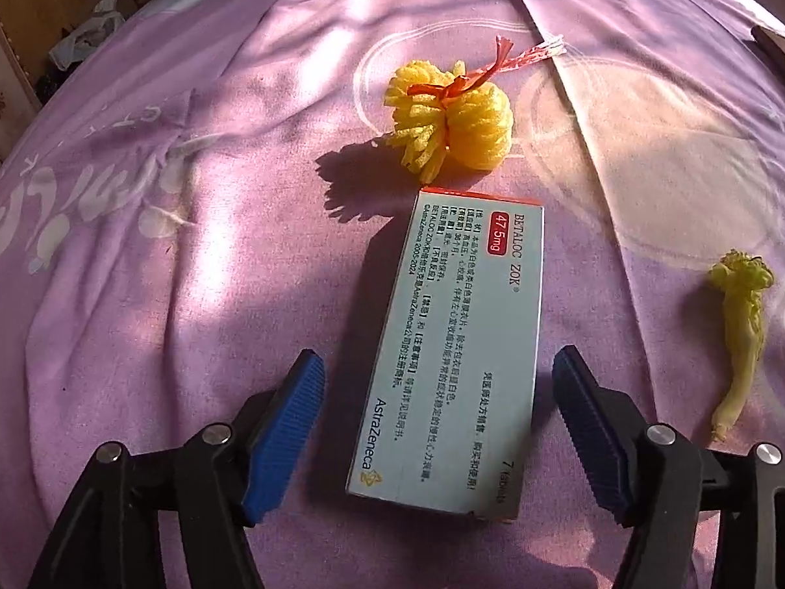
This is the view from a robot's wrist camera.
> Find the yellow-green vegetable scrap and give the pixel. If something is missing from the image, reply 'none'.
x=741, y=317
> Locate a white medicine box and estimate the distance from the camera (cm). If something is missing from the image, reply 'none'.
x=458, y=356, 11.1 centimeters
